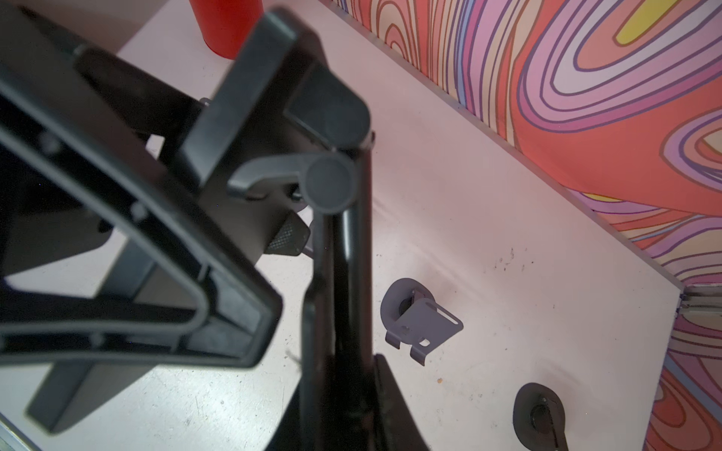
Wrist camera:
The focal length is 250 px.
Could you work out the distance between the point at column 520, row 219 and the point at column 484, row 332 in cm? Round it. Answer: approximately 19 centimeters
Could you work out the distance between the point at column 420, row 226 and the point at column 547, row 185 in cm? Round it. Answer: approximately 27 centimeters
Could you work out the distance between the point at column 435, row 422 and the point at column 500, row 147 in cm? Round it. Answer: approximately 44 centimeters
What depth does the camera see the point at column 520, row 219 at in cm? Round it. Answer: approximately 44 centimeters
